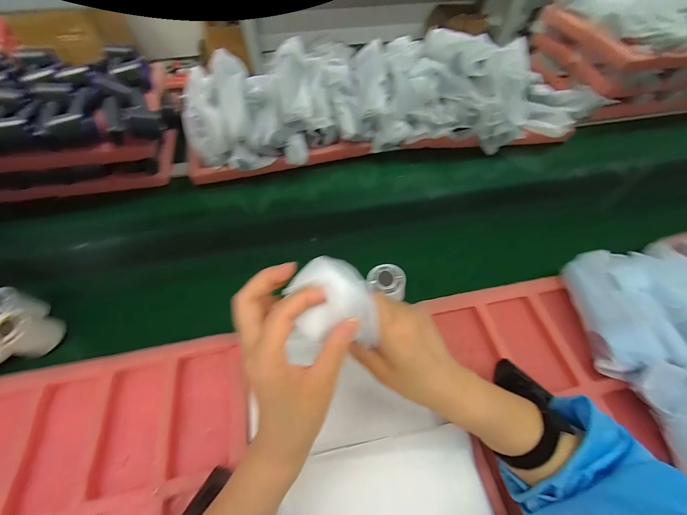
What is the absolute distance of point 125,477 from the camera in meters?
0.341

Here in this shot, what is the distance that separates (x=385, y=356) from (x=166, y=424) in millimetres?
302

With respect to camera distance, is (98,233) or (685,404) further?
(98,233)

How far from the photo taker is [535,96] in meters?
0.731

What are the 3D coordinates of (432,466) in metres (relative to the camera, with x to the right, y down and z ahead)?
(0.108, 0.251, 0.355)

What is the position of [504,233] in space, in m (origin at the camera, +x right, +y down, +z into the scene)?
(0.493, -0.074, 0.897)

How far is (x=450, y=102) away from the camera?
25.24 inches

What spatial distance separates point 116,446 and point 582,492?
0.491 metres

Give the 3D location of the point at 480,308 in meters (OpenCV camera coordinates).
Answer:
(0.213, 0.079, 0.457)

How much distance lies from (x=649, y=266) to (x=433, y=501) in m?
0.465

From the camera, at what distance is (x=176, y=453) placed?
13.85 inches

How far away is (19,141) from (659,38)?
1.307 m

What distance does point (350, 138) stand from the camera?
2.139 feet

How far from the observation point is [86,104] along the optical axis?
0.578 m

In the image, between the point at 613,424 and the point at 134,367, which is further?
the point at 134,367

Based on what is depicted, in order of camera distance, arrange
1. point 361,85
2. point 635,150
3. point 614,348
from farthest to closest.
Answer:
point 635,150 > point 361,85 > point 614,348

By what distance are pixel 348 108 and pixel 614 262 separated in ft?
1.872

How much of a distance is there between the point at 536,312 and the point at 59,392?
0.676m

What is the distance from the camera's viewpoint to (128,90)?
59.6 centimetres

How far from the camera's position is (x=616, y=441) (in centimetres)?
27.7

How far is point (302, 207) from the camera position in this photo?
0.839 m

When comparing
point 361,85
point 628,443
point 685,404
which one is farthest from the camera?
point 361,85

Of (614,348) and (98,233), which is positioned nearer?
(614,348)
